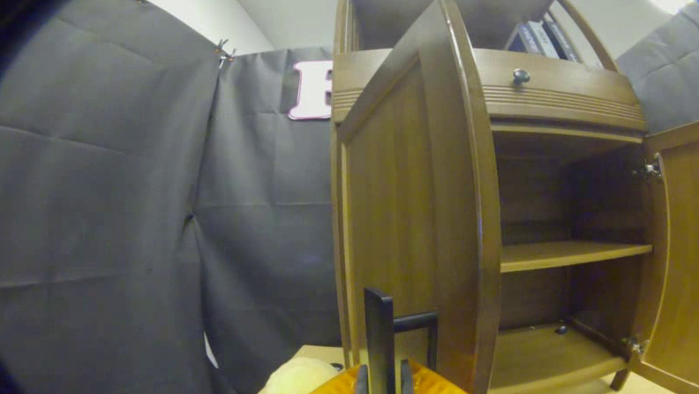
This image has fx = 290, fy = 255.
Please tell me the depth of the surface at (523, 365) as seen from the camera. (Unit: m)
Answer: 0.417
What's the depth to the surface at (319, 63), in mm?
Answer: 1157
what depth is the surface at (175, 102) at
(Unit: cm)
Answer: 86.7
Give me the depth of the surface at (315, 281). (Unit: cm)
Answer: 92.5
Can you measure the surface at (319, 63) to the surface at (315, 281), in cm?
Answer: 104.7
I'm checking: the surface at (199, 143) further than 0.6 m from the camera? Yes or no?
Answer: Yes
